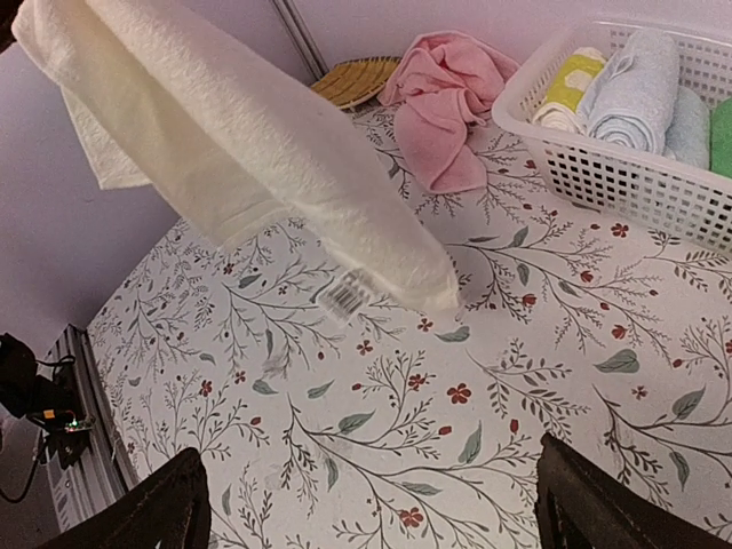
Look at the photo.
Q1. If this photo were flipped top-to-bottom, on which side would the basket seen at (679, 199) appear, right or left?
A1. Right.

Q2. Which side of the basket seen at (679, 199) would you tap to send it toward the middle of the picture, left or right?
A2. Right.

